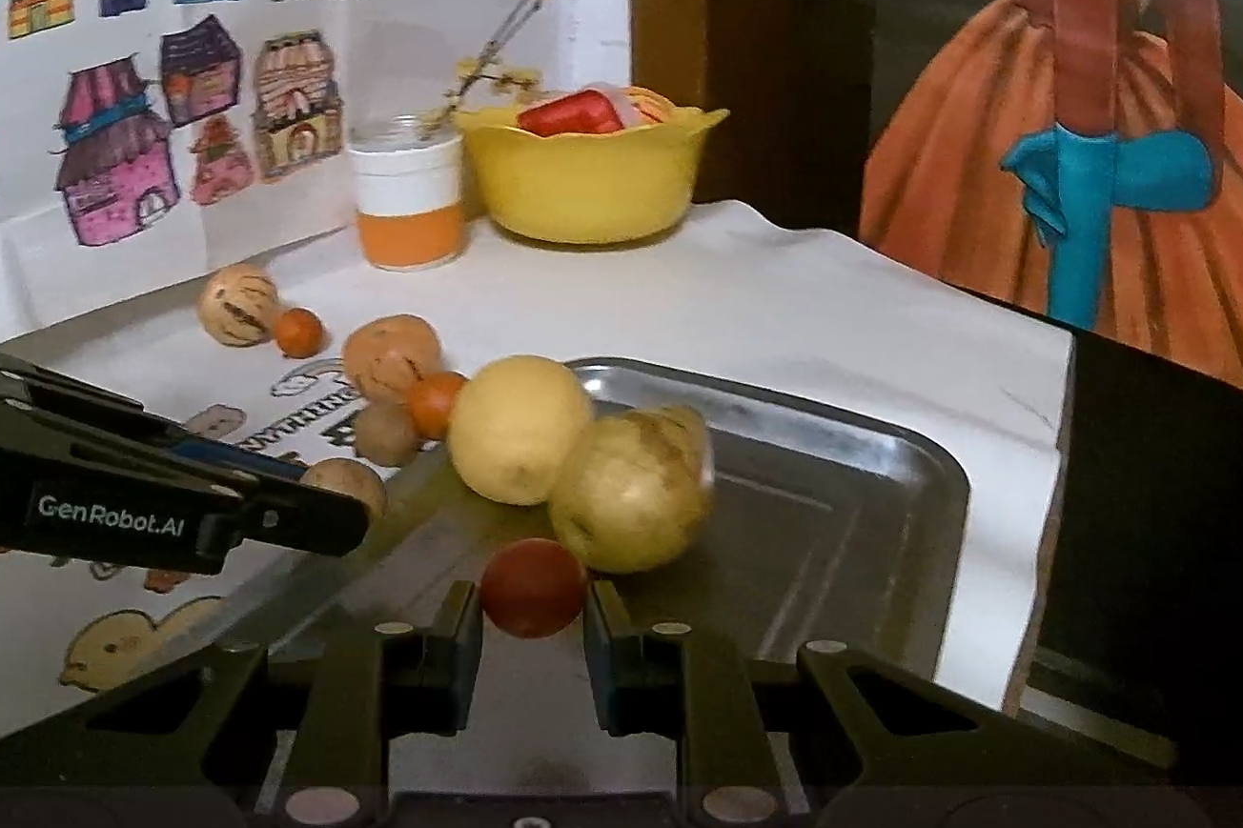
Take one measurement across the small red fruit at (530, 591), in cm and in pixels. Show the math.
Physical size ≈ 2.1 cm
Edge pixels: (496, 626), (569, 553)
Size in the image = √((569 − 496)² + (626 − 553)²) = 103 px
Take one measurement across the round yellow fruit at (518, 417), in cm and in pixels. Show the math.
Physical size ≈ 5.5 cm
Edge pixels: (476, 492), (551, 360)
Size in the image = √((551 − 476)² + (492 − 360)²) = 152 px
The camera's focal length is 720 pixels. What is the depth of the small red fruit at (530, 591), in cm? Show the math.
Depth = focal length × physical size ÷ size in the image = 720 × 2.1 ÷ 103 = 14.7 cm
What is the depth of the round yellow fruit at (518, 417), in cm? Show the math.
Depth = focal length × physical size ÷ size in the image = 720 × 5.5 ÷ 152 = 26.1 cm
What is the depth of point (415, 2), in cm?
47.9
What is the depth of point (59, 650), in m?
0.205
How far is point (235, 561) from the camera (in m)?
0.251
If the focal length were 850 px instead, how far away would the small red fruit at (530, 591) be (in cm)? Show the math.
Depth = focal length × physical size ÷ size in the image = 850 × 2.1 ÷ 103 = 17.3 cm
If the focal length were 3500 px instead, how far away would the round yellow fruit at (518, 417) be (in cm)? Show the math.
Depth = focal length × physical size ÷ size in the image = 3500 × 5.5 ÷ 152 = 126.6 cm
